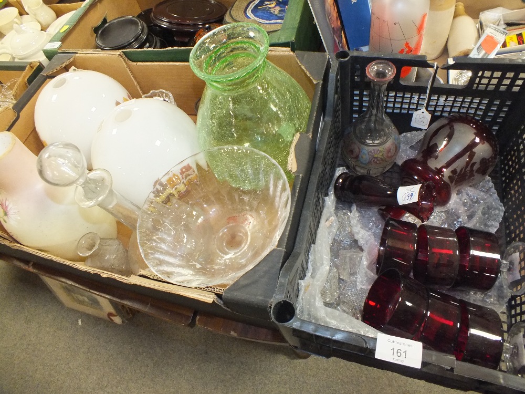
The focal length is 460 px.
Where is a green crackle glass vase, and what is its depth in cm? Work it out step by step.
Position in the image: (246, 93)
Opposite edges: (213, 30), (292, 178)
Span in pixels = sqrt((292 - 213)^2 + (178 - 30)^2) = 168 px
True span: about 22.8 cm
Depth = focal length * true span / span in pixels = 460 * 22.8 / 168 = 62.4 cm
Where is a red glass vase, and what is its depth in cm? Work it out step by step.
Position in the image: (452, 155)
Opposite edges: (403, 184), (491, 131)
Span in pixels = sqrt((491 - 403)^2 + (184 - 131)^2) = 103 px
True span: about 15.3 cm
Depth = focal length * true span / span in pixels = 460 * 15.3 / 103 = 68.3 cm
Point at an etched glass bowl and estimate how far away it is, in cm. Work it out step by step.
Position in the image: (213, 217)
Opposite edges: (147, 264), (280, 167)
Span in pixels = sqrt((280 - 147)^2 + (264 - 167)^2) = 165 px
True span: about 23.2 cm
Depth = focal length * true span / span in pixels = 460 * 23.2 / 165 = 64.7 cm
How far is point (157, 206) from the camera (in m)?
0.64
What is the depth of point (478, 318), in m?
0.60
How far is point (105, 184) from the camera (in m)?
0.60
